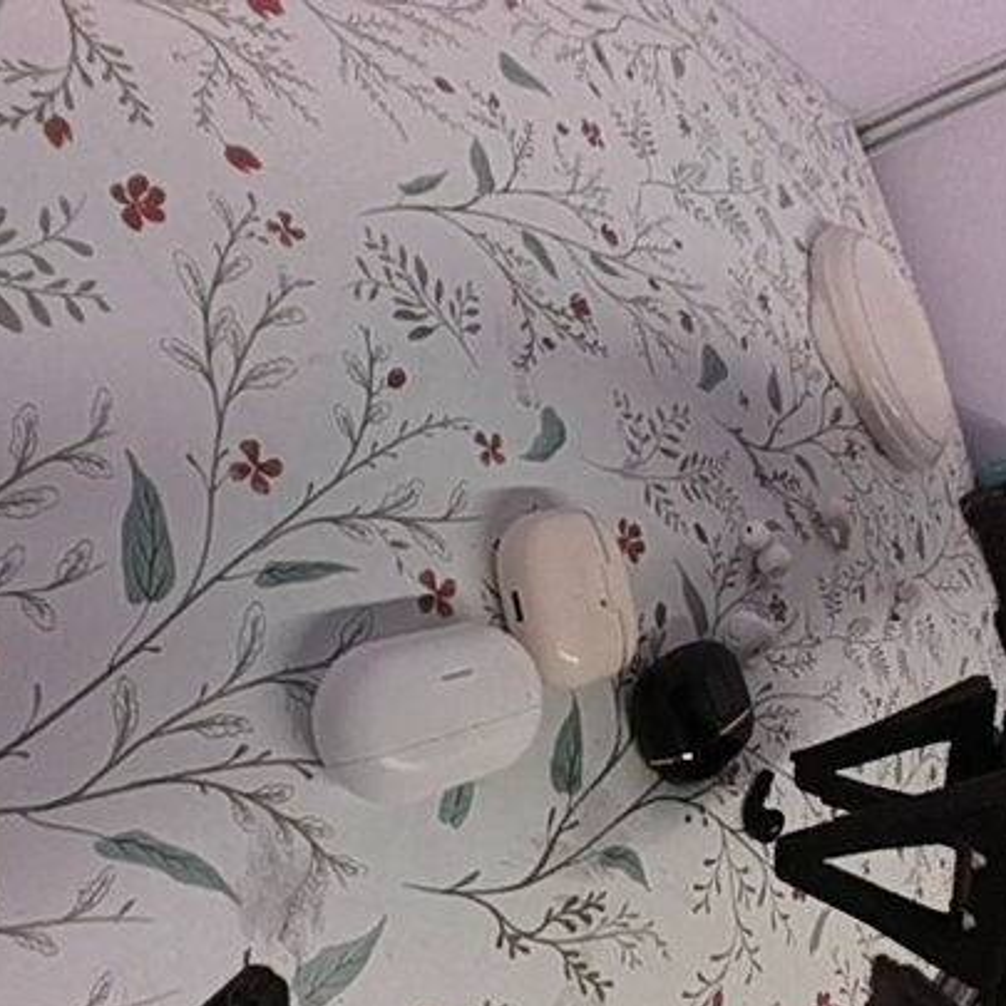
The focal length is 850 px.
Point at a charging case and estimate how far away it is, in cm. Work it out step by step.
Location: (421, 714)
Endpoints: (412, 637), (444, 790)
Size in pixels = sqrt((444 - 412)**2 + (790 - 637)**2) = 156 px
True size ~ 3.7 cm
Depth = focal length * true size / size in pixels = 850 * 3.7 / 156 = 20.2 cm
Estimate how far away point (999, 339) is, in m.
0.73
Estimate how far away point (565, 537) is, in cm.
24.4
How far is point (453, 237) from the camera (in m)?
0.27
